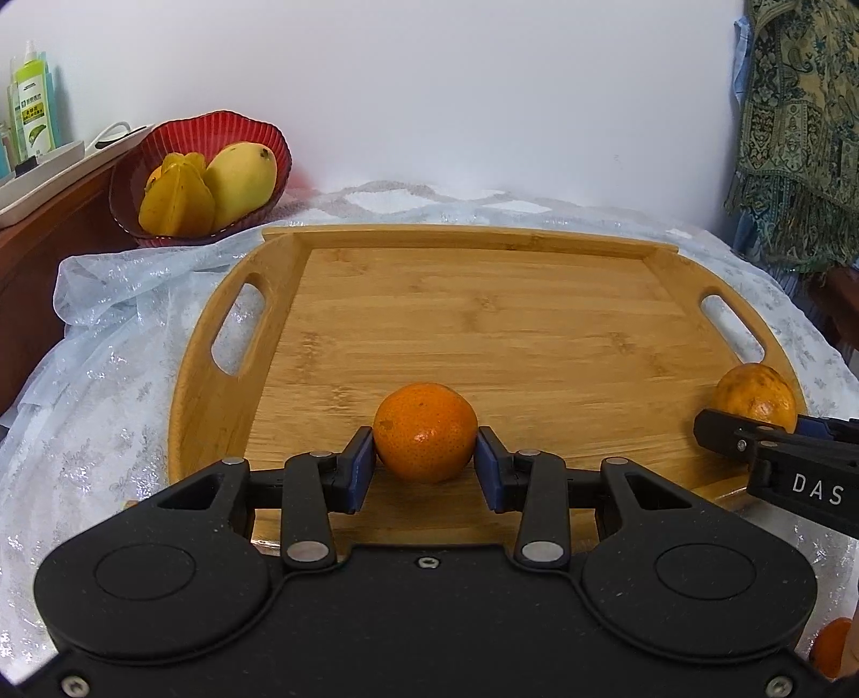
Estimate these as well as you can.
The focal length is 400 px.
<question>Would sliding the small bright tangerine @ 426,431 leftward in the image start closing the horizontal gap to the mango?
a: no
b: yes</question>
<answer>b</answer>
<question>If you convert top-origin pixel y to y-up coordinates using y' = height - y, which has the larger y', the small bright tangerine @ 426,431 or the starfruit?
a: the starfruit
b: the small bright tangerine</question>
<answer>a</answer>
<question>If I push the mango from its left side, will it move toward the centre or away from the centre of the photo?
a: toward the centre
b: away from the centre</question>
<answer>a</answer>
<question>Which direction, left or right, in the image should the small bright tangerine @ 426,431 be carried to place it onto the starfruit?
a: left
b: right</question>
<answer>a</answer>
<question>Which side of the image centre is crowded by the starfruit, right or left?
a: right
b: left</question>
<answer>b</answer>
